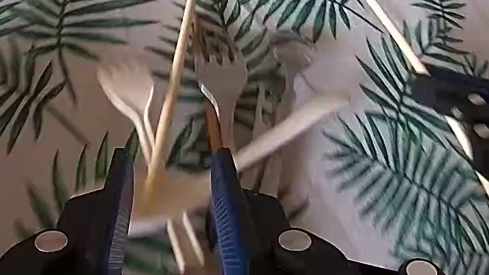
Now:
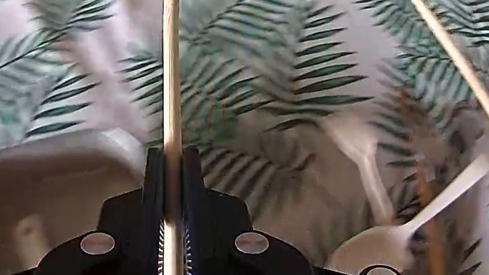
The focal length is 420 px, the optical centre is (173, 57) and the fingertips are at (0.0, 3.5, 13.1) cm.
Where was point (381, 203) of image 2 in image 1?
[144, 141]
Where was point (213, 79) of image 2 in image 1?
out of view
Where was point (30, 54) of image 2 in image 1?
out of view
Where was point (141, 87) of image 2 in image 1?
out of view
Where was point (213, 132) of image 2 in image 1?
out of view
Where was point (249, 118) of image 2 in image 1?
[3, 43]
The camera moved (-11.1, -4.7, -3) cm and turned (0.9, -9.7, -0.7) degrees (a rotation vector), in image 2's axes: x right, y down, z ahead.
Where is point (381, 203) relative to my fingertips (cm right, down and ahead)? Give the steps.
In image 1: (144, 141)
Lens distortion: too large to triangulate
Depth by eye ≈ 23.3 cm
Right of the camera ≈ 13.3 cm
Down from the camera ≈ 9.3 cm
From the fingertips = (right, down, depth) - fingertips = (13.3, 9.3, 23.3) - (0.0, 3.5, 13.1) = (13.3, 5.8, 10.2) cm
Would closing now pinch that exact spot? no
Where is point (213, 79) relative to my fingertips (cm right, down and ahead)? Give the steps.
In image 1: out of view, so can't triangulate
Depth by eye ≈ 29.8 cm
Right of the camera = (x - centre x) × depth / focal length = (213 - 173) × 29.8 / 420 = 2.8 cm
Down from the camera = (y - centre y) × depth / focal length = (79 - 57) × 29.8 / 420 = 1.6 cm
From the fingertips = (right, down, depth) - fingertips = (2.8, 1.6, 29.8) - (0.0, 3.5, 13.1) = (2.8, -1.9, 16.7) cm
Would closing now pinch that exact spot? no
